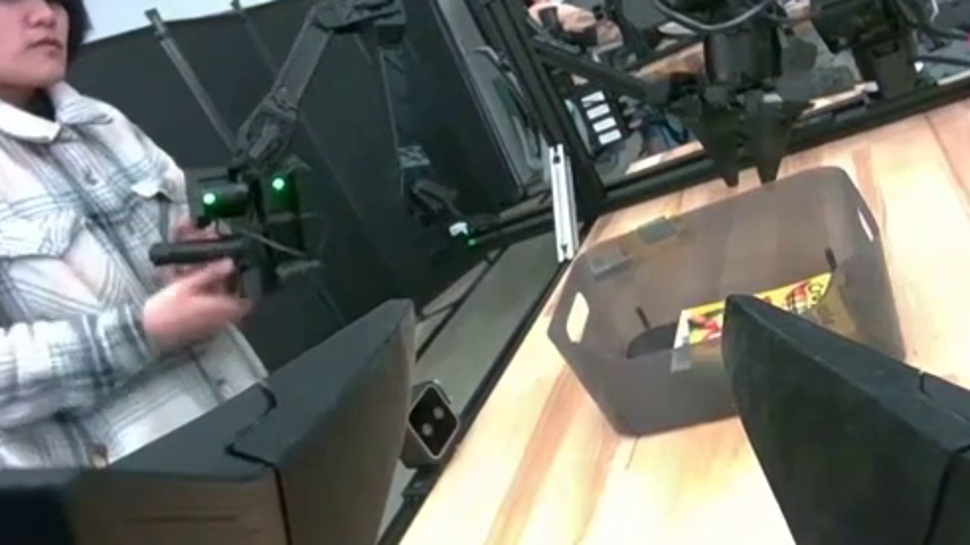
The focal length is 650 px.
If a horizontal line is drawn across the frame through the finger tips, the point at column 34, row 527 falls below it.
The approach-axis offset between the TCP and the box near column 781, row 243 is 31.1 centimetres.
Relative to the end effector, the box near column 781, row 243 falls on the right.
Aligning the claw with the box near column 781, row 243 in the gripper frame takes 16.8 centimetres right and 10.7 centimetres down.
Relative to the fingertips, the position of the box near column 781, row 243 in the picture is higher.
